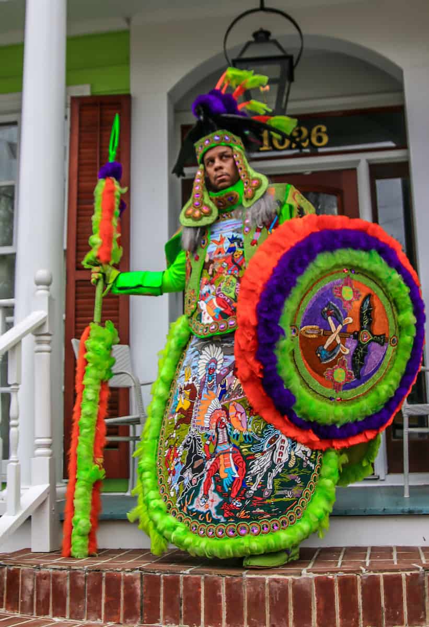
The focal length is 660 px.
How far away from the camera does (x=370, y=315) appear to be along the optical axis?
253cm

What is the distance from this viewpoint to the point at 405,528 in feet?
9.12

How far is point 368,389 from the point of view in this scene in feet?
8.31

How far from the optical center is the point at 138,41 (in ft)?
15.3

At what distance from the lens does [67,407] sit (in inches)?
169

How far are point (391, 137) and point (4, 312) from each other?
9.32ft

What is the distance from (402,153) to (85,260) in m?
2.61

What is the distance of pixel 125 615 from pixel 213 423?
77cm

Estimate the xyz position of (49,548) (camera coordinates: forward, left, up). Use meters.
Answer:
(2.92, 0.72, -1.03)

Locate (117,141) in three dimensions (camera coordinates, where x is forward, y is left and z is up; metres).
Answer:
(3.01, 0.44, 0.78)

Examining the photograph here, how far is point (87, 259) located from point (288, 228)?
97 centimetres

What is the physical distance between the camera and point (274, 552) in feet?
7.95

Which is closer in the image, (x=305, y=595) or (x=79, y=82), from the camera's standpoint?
(x=305, y=595)

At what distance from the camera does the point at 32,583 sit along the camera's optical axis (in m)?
2.62

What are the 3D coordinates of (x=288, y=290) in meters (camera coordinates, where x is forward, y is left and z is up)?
(2.41, -0.27, 0.08)

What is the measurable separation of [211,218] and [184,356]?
591 mm

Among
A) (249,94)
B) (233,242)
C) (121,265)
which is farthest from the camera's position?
(121,265)

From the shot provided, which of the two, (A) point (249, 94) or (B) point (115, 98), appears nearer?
(A) point (249, 94)

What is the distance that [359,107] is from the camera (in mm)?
4688

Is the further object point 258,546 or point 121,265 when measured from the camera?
point 121,265

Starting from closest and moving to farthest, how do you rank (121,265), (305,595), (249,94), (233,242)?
(305,595) → (233,242) → (249,94) → (121,265)

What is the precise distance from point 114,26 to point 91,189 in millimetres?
1223

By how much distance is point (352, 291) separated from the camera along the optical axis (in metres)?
2.52
